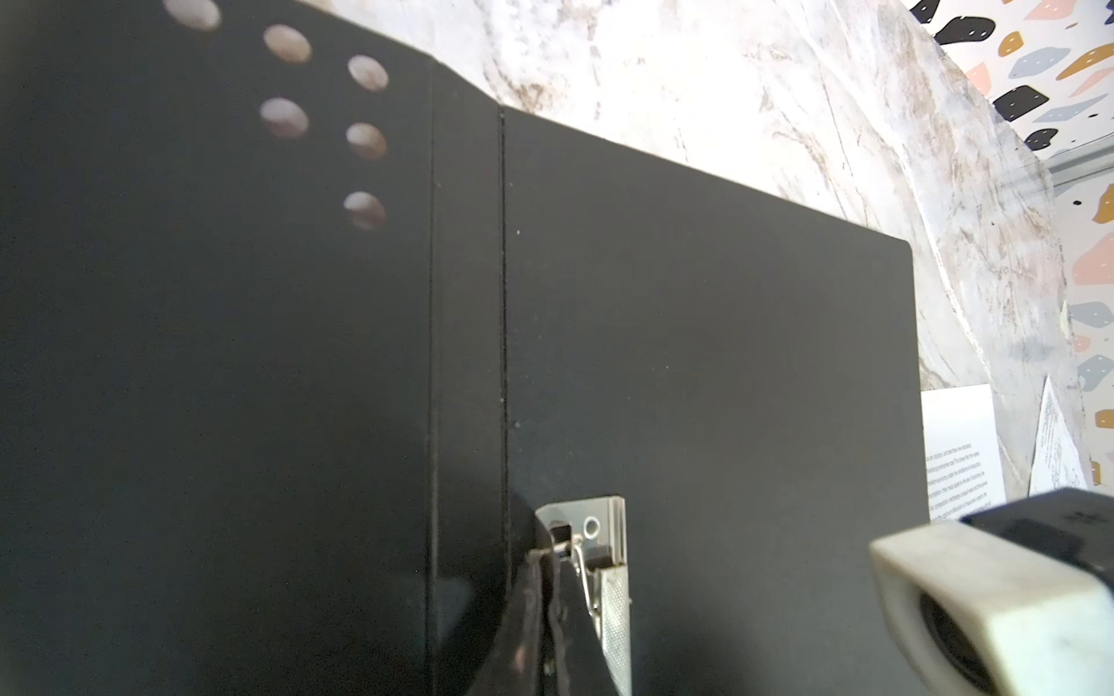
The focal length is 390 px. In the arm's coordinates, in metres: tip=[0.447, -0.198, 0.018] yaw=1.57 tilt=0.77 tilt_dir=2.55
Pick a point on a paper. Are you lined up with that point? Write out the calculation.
Paper: at (961, 436)
Where the gripper would land if lowered straight down: (537, 584)
Error right in the picture: about 0.305 m
Error up in the picture: about 0.031 m
Picture right, in the arm's axes = (cos(yaw), sin(yaw)) = (cos(1.57), sin(1.57)) = (0.001, 1.000)
Picture up, in the arm's axes = (-sin(yaw), cos(yaw)) = (-1.000, 0.001)
Move = error right * picture right + error up * picture up = 0.305 * (0.001, 1.000) + 0.031 * (-1.000, 0.001) = (-0.031, 0.305) m
New position = tip + move = (0.447, -0.198) + (-0.031, 0.305) = (0.416, 0.107) m
Distance to move = sqrt((-0.031)^2 + 0.305^2) = 0.307 m
Lined up (within 0.02 m)? 0.307 >= 0.02, so no
